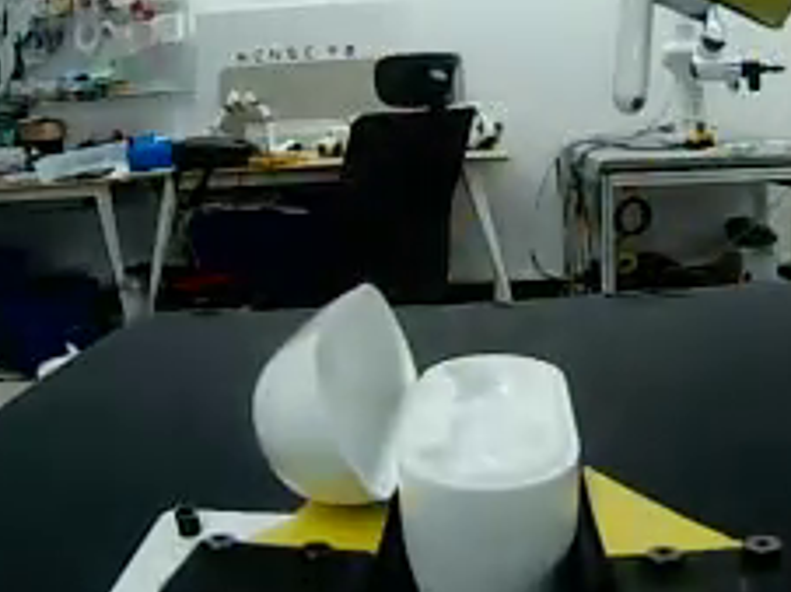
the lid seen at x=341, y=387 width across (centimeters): 2.3
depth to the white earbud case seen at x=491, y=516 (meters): 0.091
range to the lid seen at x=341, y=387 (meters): 0.107
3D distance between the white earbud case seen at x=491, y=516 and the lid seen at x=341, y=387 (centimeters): 3.1
